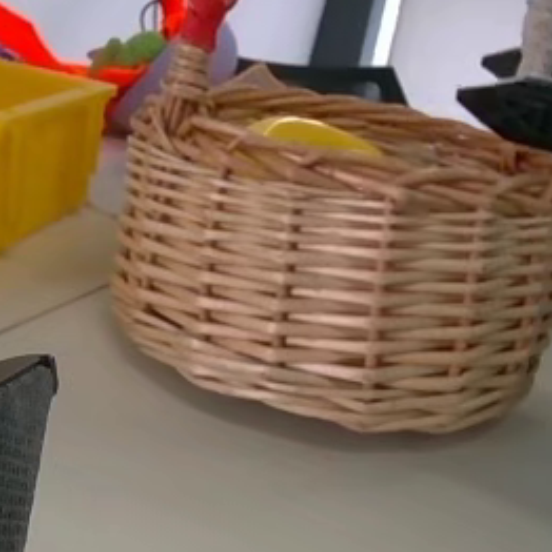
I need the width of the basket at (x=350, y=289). 18 cm
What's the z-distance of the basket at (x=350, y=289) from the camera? 29 cm
